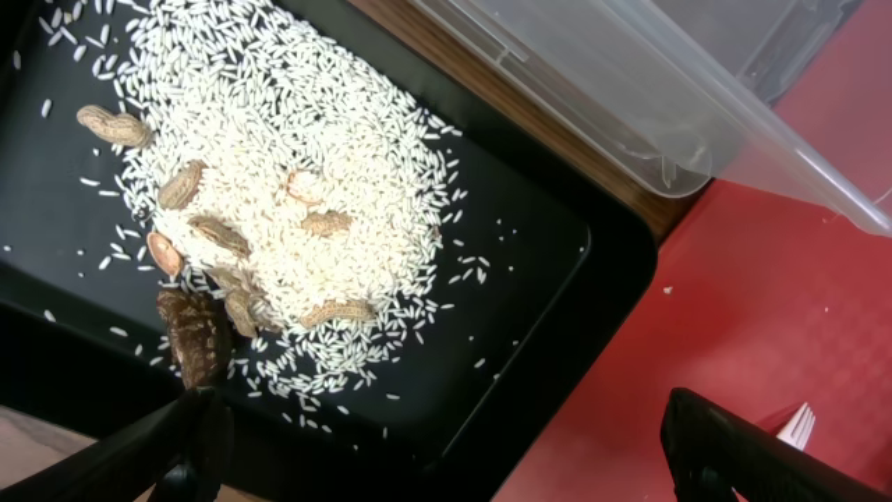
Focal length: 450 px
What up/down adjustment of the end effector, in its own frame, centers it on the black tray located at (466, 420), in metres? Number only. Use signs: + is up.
-0.116
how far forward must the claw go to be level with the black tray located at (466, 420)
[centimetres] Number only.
10.8
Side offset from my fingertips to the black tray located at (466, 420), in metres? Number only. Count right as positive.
+0.011
